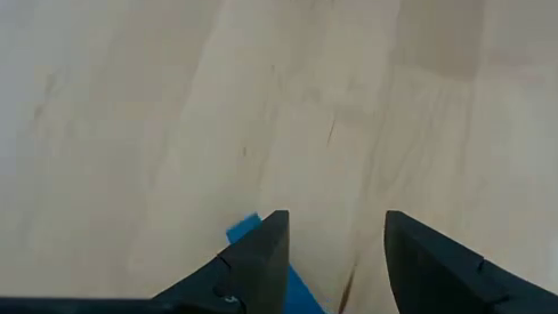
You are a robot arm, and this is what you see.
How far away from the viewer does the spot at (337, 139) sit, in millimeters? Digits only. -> 175
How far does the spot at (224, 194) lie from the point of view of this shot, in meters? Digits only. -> 0.167
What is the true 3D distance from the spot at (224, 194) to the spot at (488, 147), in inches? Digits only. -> 5.1
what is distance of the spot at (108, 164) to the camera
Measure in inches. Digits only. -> 6.6
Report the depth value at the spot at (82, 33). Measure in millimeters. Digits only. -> 185
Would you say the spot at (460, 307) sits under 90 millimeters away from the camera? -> yes
